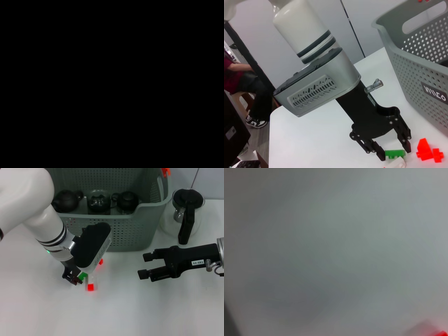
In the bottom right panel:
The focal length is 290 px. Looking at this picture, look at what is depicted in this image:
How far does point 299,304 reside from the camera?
0.209 metres

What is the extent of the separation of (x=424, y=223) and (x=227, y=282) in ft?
0.492

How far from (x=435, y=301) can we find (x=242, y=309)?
0.137m

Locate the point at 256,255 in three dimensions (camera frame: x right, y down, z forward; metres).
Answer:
(-0.060, 0.002, 0.220)

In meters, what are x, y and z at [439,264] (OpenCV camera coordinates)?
(0.068, 0.008, 0.193)

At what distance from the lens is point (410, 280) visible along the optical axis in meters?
0.196

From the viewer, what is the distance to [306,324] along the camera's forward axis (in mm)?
206

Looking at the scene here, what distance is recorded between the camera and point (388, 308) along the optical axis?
19.7 centimetres

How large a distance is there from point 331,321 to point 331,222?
0.071 meters

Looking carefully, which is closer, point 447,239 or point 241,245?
point 447,239

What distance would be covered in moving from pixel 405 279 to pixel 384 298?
0.065 feet

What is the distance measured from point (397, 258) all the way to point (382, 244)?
14 millimetres

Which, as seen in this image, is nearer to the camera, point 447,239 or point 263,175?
point 447,239

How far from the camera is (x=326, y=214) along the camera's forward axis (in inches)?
8.38

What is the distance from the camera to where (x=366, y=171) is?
211mm

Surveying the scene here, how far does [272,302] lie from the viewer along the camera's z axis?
21.3 cm

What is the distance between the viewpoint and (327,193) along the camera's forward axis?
21.5 centimetres

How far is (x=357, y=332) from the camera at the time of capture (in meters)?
0.199

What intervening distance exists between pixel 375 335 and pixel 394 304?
0.024 meters

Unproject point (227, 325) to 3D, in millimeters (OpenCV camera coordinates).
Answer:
(-75, 51, 201)
